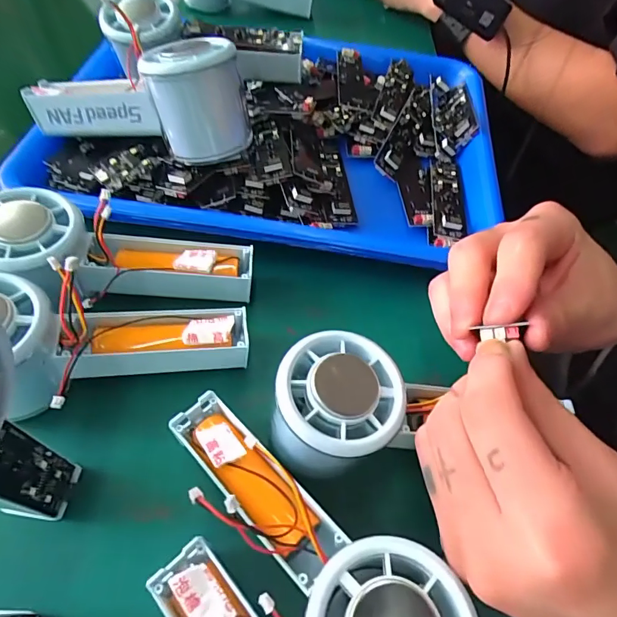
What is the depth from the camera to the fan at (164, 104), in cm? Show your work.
Opposite edges: (33, 119), (242, 81)
Physical size across the line of sight ≈ 13.9 cm
Size in pixels = √((242 − 33)² + (119 − 81)²) = 212 px
Focal length ≈ 440 px
Depth = focal length × physical size ÷ size in pixels = 440 × 13.9 ÷ 212 = 28.8 cm
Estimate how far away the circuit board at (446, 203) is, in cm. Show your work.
Opposite edges: (445, 161), (449, 246)
Physical size across the line of sight ≈ 6.2 cm
Size in pixels = √((449 − 445)² + (246 − 161)²) = 85 px
Depth = focal length × physical size ÷ size in pixels = 440 × 6.2 ÷ 85 = 32.1 cm
